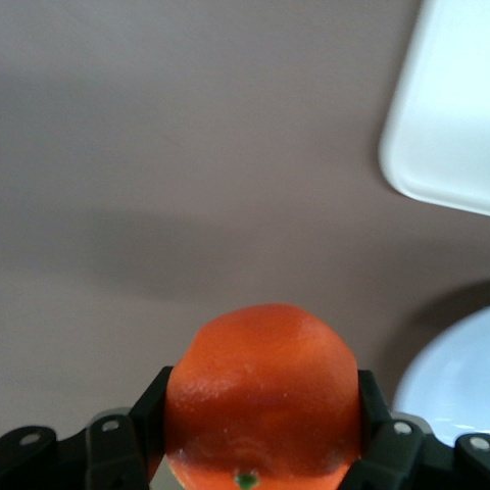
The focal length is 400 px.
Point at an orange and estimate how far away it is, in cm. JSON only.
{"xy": [262, 405], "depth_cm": 11.6}
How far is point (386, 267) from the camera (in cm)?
31.6
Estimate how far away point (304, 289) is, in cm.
32.6
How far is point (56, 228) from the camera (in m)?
0.310
